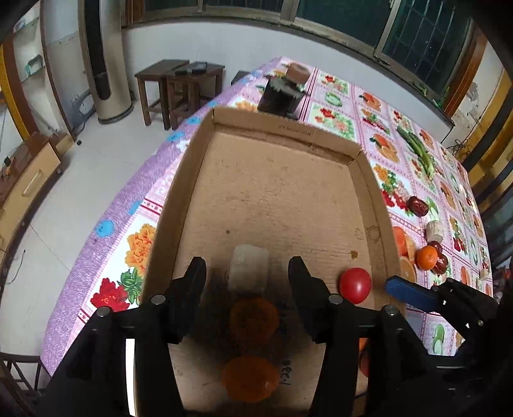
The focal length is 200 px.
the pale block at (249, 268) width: 0.027 m
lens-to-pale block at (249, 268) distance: 0.128 m
